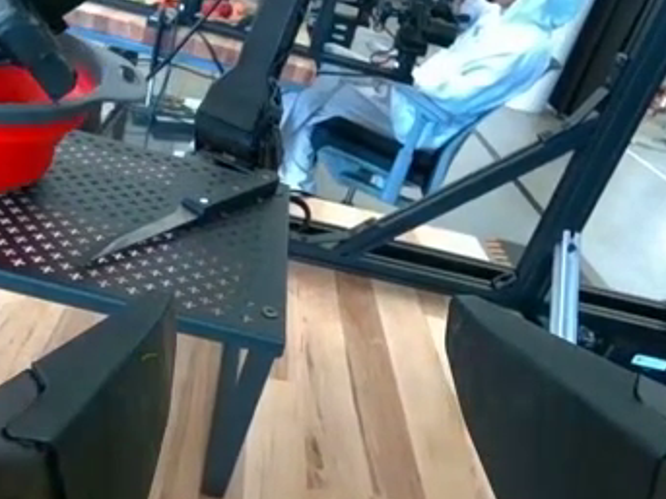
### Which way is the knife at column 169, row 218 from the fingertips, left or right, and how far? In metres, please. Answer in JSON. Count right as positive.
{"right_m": -0.069}

